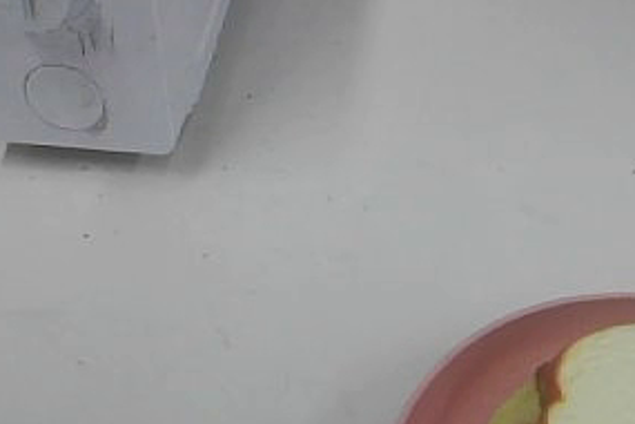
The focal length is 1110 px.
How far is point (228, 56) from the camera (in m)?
0.60
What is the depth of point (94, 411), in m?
0.44
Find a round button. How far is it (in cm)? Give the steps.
Pixel: (70, 103)
Edges: (25, 98), (103, 98)
Size in pixels = 103 - 25 = 78 px
Actual size: about 3.6 cm
Depth = focal length * actual size / size in pixels = 1110 * 3.6 / 78 = 51.2 cm
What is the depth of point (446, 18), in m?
0.64
